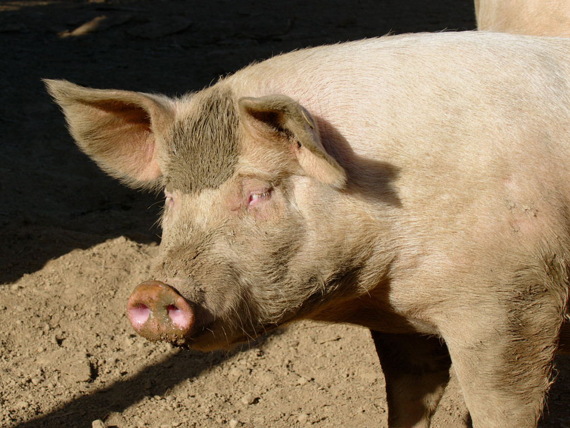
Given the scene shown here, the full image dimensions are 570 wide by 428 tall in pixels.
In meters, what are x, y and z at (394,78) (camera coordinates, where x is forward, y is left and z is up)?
(2.40, -0.44, 0.55)

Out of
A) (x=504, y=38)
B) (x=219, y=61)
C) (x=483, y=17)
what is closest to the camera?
(x=504, y=38)

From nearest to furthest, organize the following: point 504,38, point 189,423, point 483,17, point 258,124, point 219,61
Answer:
point 258,124 < point 504,38 < point 189,423 < point 483,17 < point 219,61

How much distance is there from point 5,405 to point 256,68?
2429 mm

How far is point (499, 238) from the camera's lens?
2250 mm

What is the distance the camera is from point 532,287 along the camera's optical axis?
7.55ft

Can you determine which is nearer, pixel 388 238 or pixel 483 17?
pixel 388 238

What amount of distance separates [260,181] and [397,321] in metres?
0.93

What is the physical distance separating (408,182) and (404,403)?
58.9 inches

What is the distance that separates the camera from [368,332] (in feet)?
14.7

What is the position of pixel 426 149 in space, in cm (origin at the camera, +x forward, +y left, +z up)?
(228, -54, 25)

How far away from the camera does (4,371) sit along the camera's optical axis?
3.69 metres

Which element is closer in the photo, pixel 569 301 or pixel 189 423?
pixel 569 301

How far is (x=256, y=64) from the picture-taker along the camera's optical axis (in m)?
2.67

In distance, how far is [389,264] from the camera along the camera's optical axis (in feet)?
7.95

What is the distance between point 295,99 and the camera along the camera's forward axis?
239 centimetres

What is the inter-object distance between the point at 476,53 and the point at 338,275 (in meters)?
1.08

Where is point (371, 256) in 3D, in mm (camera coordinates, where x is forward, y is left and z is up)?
(2395, -348, -169)

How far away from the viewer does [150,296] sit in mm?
2199

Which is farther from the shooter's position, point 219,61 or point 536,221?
point 219,61

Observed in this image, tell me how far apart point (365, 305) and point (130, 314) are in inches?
40.6

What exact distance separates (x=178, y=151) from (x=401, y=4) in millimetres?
11295

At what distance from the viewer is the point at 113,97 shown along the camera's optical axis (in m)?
2.53
